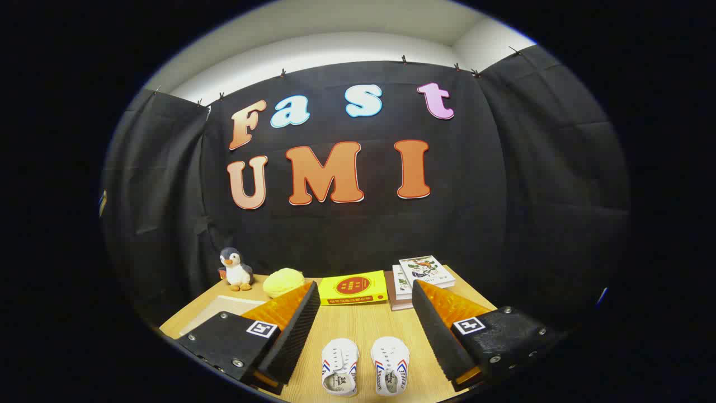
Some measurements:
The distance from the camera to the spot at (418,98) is 79 centimetres.
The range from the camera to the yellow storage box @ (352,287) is 60 centimetres.
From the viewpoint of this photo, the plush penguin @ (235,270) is 61 centimetres away.
